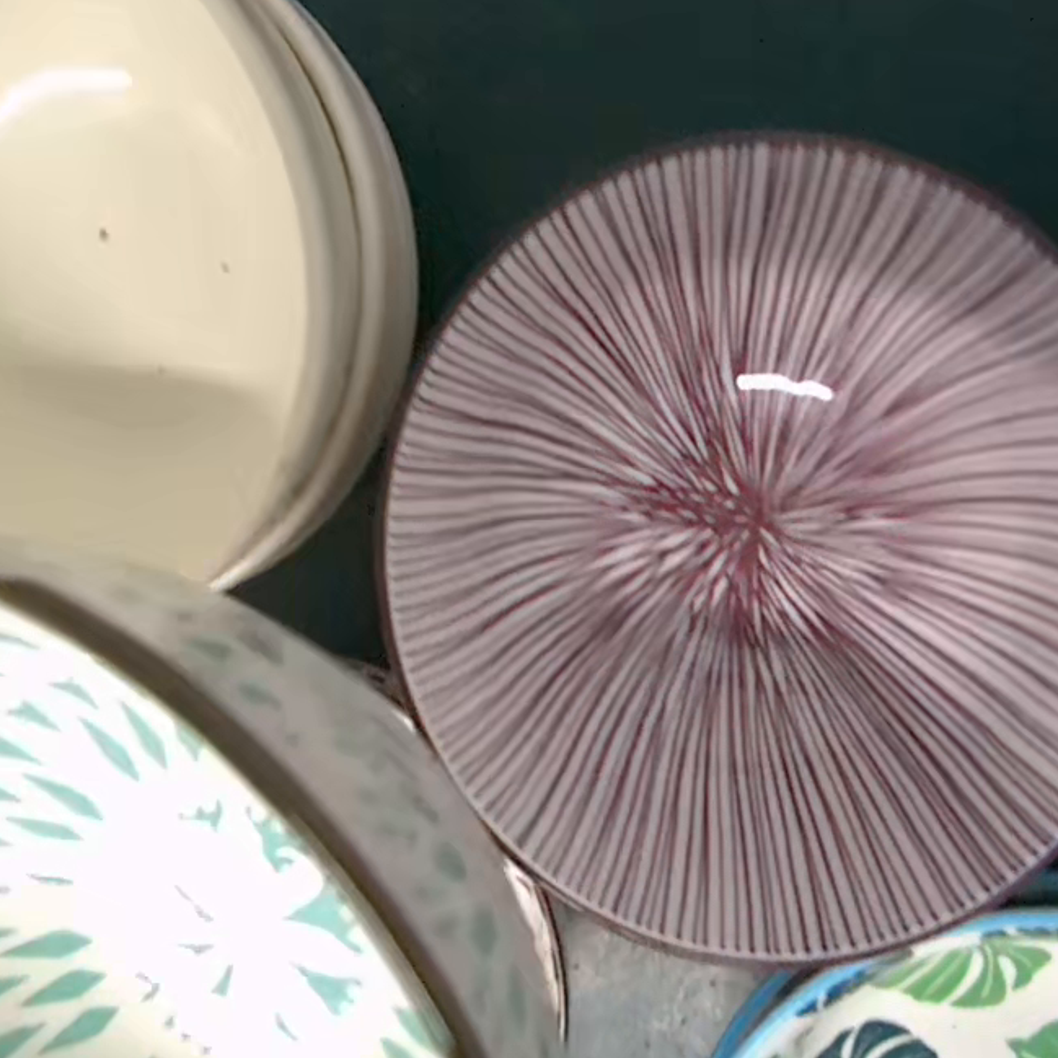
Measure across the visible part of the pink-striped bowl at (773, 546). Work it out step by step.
Actual span ≈ 11.8 cm
Opposite edges: (531, 223), (995, 903)
Apparent span = √((995 - 531)² + (903 - 223)²) = 823 px
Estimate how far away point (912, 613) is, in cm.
19.1
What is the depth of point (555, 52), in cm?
22.9
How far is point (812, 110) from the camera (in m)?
0.217
